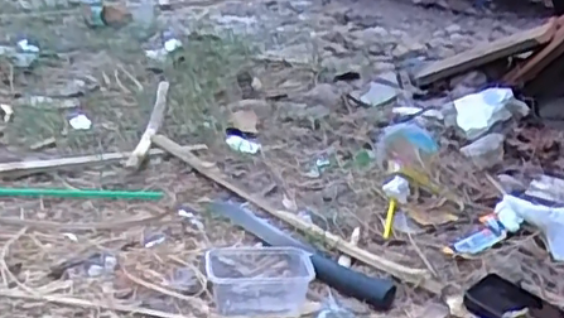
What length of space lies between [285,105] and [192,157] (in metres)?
0.312

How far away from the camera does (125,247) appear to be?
78.8 centimetres

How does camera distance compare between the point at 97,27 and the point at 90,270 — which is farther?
the point at 97,27

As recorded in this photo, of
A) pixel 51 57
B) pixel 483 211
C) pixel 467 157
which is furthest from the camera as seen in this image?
pixel 51 57

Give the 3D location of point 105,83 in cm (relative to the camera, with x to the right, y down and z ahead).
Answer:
(-33.2, -14.2, 133.5)

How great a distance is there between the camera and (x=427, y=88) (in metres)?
1.407

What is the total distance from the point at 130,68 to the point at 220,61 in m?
0.186

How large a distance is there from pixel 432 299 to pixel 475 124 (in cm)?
55.6

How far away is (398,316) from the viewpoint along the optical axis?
0.712 metres

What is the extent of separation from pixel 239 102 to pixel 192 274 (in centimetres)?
56.0

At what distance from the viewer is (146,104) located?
128.7cm

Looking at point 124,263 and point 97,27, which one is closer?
point 124,263

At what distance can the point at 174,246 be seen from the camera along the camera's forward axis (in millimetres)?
799

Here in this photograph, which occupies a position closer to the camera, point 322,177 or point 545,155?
point 322,177

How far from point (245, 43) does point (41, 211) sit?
3.011ft

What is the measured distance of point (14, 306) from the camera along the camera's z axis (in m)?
0.677

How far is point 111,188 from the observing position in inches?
36.05

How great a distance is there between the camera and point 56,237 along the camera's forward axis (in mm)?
796

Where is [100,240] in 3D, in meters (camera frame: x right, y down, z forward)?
(-0.202, 0.091, 0.796)

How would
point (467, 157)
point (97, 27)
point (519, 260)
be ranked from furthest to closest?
point (97, 27) → point (467, 157) → point (519, 260)

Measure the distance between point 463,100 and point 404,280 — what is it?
603 mm

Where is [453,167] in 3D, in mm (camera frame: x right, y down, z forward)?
(273, 13, 1102)

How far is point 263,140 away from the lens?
44.28 inches
